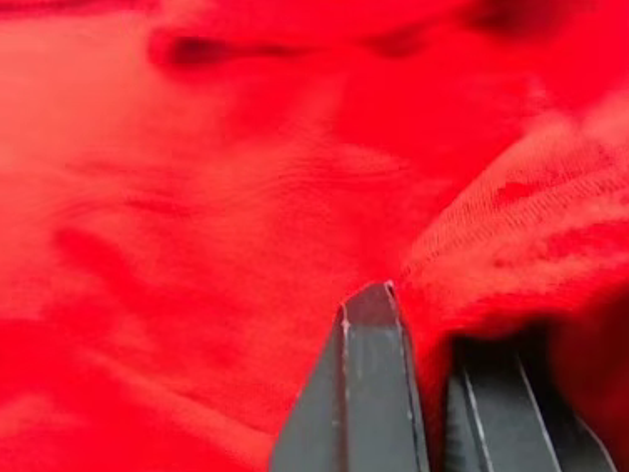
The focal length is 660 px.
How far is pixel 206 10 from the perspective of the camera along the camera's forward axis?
215 millimetres

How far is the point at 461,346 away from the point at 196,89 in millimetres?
163

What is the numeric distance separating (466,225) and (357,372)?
25mm

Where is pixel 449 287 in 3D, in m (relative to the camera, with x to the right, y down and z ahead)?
(0.015, 0.006, 0.072)

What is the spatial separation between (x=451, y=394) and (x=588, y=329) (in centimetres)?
1.5

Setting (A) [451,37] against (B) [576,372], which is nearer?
(B) [576,372]

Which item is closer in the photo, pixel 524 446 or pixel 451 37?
pixel 524 446

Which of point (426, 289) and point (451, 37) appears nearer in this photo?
point (426, 289)

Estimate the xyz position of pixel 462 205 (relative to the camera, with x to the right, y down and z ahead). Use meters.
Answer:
(0.020, -0.004, 0.090)

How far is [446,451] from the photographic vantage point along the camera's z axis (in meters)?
0.068

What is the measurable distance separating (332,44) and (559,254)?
0.524ft

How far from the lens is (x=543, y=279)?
67 mm

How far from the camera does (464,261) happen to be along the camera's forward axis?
0.245 feet

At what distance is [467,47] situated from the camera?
8.29 inches

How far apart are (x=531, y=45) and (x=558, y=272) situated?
0.521 ft

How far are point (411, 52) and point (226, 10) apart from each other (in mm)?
61

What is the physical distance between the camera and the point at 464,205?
0.291 ft

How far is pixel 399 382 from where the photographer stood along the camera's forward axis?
0.066 m

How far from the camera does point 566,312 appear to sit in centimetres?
6.5

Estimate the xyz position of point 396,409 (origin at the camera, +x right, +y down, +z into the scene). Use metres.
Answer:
(0.008, 0.017, 0.064)

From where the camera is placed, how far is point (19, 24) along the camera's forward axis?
0.235 m
